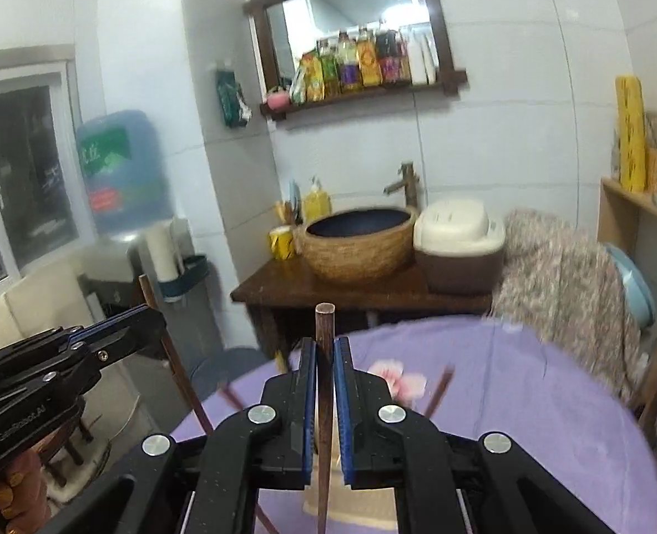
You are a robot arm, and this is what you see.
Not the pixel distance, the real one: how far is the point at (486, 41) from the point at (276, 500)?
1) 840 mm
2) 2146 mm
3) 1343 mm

3

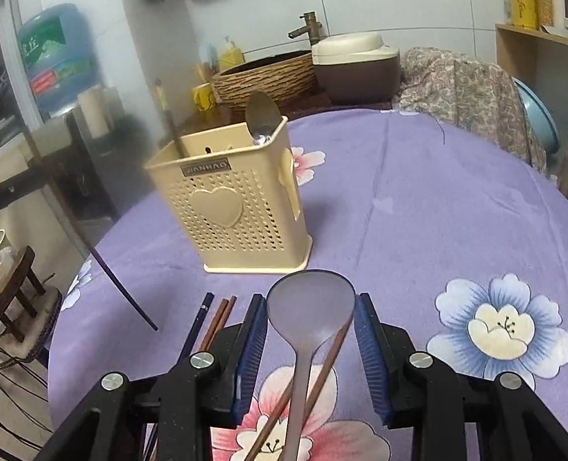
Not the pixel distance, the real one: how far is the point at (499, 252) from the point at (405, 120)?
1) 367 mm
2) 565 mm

1

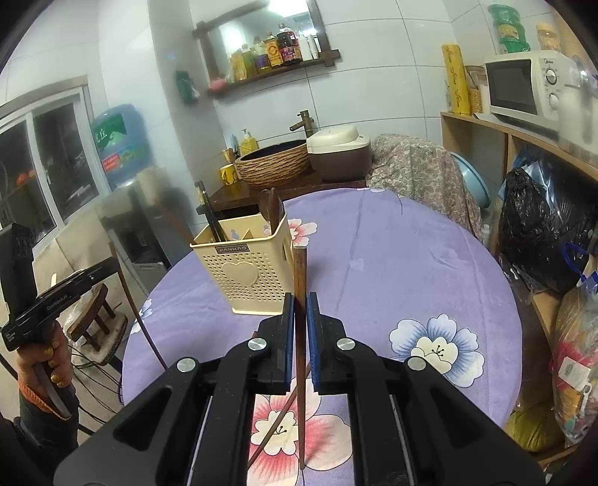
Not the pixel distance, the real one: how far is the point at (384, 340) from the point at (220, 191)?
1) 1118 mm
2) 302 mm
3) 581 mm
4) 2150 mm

1

